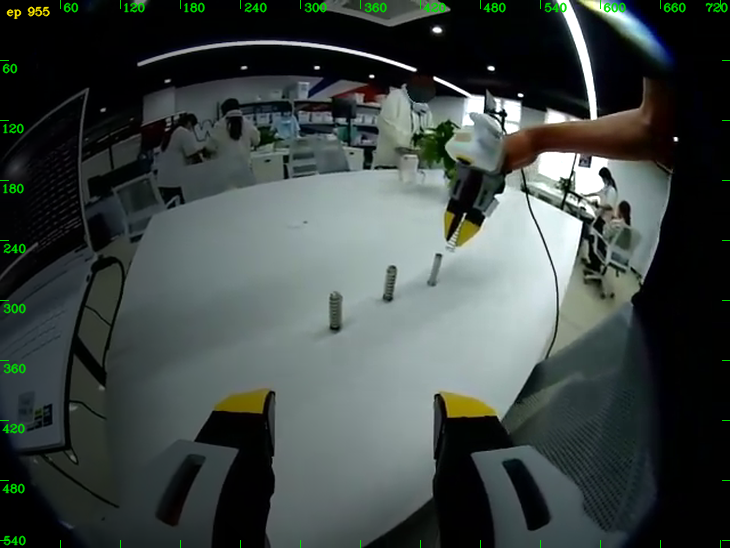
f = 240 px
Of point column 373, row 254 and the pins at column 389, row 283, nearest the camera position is the pins at column 389, row 283.
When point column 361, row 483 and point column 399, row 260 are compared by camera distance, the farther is point column 399, row 260.
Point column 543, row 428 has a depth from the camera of 17.4 cm.
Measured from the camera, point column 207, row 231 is 57.1 cm away.
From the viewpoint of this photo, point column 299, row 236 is 53.8 cm away.
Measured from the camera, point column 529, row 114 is 334.0 cm away.
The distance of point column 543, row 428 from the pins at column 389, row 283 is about 28.8 cm.
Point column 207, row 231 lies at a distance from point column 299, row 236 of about 29.5 cm.
